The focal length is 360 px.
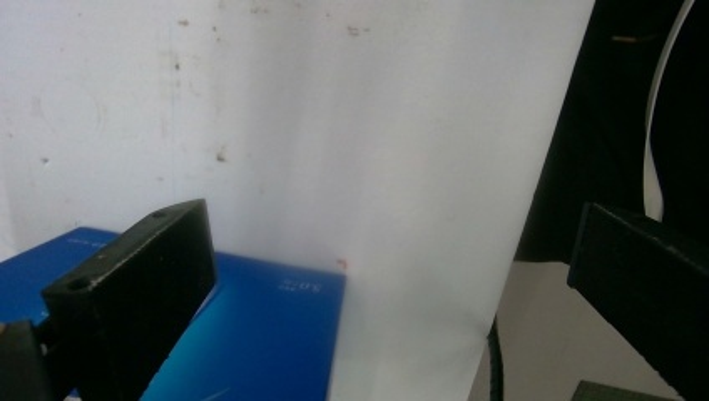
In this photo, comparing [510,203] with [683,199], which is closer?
[510,203]

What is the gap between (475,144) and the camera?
283 millimetres

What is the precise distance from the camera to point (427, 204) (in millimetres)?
301

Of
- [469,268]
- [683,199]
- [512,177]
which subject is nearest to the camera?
[512,177]

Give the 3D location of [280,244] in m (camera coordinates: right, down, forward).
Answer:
(-0.066, 0.039, 0.320)

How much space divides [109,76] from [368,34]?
0.20 metres

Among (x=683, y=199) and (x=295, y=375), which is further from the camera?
(x=683, y=199)

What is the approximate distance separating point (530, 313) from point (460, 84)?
1008mm

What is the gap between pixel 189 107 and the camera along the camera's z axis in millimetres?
286

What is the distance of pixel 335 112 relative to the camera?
11.06 inches

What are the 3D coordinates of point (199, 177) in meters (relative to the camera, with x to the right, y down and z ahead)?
(-0.130, -0.019, 0.305)

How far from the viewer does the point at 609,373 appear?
1.13 metres

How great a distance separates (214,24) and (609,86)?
1.192 ft

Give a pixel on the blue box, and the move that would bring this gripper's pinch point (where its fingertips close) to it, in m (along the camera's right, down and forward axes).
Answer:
[266,333], offset (-0.067, 0.079, 0.124)

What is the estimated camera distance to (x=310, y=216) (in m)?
0.31

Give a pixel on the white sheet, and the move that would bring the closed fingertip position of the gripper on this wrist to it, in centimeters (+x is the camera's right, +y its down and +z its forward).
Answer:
(335,126), offset (-2.5, -6.6, 17.1)

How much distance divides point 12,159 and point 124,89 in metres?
0.13

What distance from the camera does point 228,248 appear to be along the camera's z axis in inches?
12.77

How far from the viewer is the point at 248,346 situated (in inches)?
8.76
